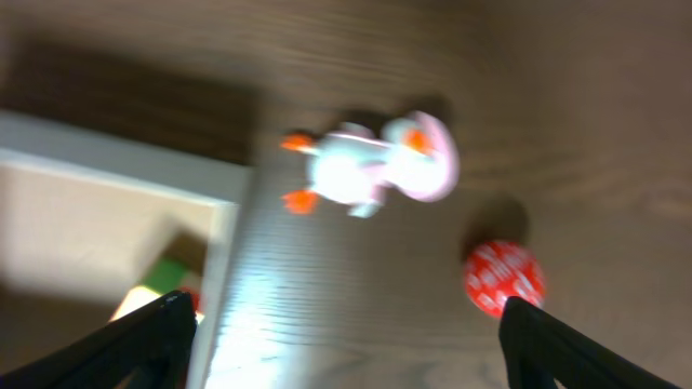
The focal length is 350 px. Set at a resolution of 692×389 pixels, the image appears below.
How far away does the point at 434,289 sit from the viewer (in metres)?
0.332

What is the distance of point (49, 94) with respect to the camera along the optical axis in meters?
0.246

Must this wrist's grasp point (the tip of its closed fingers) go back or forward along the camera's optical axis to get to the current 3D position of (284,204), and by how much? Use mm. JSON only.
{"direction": "forward", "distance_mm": 196}

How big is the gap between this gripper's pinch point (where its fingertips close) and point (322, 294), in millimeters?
229

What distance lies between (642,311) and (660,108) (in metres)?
0.218

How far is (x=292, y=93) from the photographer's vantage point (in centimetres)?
27.0

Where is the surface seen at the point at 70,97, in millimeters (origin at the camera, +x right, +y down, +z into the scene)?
(-195, -68, 248)

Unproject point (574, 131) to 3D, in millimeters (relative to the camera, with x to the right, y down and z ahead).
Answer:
(209, -56, 314)

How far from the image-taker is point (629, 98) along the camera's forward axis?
314 mm

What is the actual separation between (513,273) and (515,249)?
0.92 inches

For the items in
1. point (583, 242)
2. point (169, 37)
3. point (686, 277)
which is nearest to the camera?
point (169, 37)

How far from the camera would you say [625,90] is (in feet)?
1.021

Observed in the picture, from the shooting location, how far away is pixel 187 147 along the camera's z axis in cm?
26.8

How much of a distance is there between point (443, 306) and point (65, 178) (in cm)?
33.7

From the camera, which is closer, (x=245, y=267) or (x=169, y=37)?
(x=169, y=37)

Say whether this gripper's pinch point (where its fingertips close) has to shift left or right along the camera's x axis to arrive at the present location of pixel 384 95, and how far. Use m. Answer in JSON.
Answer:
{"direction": "right", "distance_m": 0.033}

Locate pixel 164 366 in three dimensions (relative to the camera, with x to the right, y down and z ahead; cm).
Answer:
(-4.3, 4.2, 8.4)

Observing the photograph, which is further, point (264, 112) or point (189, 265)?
point (189, 265)

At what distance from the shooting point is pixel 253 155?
0.277m

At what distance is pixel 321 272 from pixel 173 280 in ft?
0.399

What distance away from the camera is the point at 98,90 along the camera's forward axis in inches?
9.84

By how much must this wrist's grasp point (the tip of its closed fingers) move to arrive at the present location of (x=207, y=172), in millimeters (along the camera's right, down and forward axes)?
(-98, -50, 157)

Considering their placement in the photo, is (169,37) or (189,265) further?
(189,265)

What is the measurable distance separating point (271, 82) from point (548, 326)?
24.3 cm

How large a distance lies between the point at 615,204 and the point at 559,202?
0.206 feet

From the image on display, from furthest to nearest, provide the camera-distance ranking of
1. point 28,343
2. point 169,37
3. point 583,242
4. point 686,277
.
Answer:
point 686,277 → point 583,242 → point 28,343 → point 169,37

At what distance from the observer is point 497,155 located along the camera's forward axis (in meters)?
0.308
